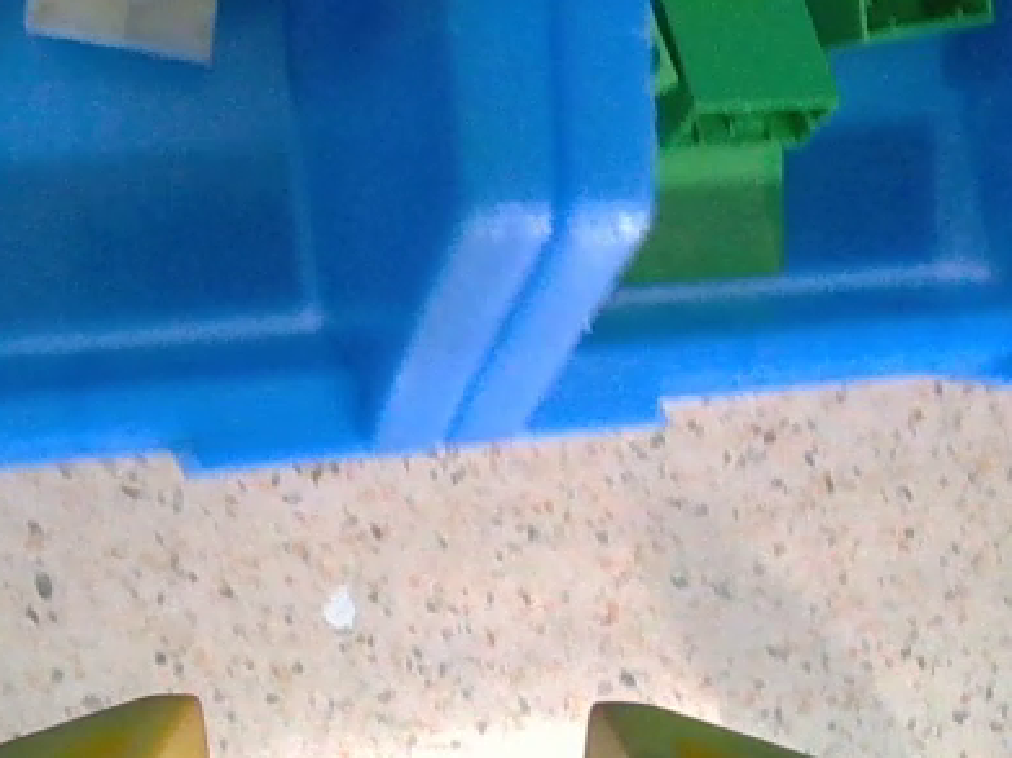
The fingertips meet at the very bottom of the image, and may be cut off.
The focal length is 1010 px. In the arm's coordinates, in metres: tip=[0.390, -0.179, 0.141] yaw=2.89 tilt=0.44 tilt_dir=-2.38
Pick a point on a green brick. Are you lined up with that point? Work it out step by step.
Green brick: at (751, 81)
Spot straight below the gripper: (254, 485)
Offset right in the image ≈ 0.093 m
Offset up in the image ≈ 0.082 m
Image right, in the arm's axes = (cos(yaw), sin(yaw)) = (cos(2.89), sin(2.89)) = (-0.969, 0.249)
Image up, in the arm's axes = (-sin(yaw), cos(yaw)) = (-0.249, -0.969)
Move = offset right * image right + offset up * image up = 0.093 * (-0.969, 0.249) + 0.082 * (-0.249, -0.969) = (-0.111, -0.056) m
New position = tip + move = (0.390, -0.179) + (-0.111, -0.056) = (0.279, -0.235) m
Distance to move = sqrt((-0.111)^2 + (-0.056)^2) = 0.124 m
Lined up (within 0.02 m)? 0.124 >= 0.02, so no
